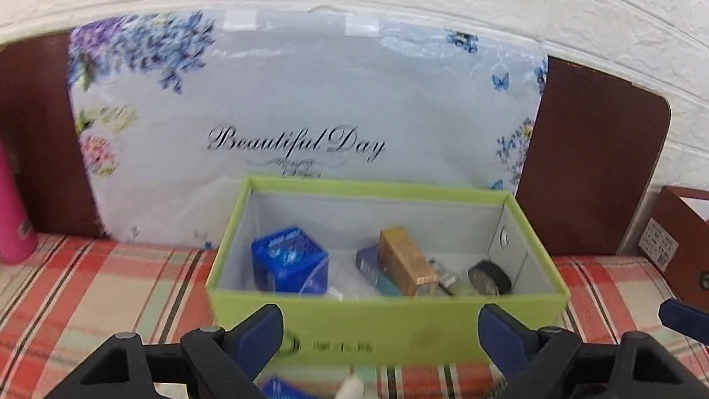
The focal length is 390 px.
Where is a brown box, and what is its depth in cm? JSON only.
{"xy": [706, 272], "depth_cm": 36.7}
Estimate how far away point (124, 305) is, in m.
0.32
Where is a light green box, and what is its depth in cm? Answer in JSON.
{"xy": [459, 227], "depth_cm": 42.2}
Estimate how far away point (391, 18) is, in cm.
32.0
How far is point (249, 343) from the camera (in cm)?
10.9
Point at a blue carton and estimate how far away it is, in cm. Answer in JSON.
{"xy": [290, 263], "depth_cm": 32.6}
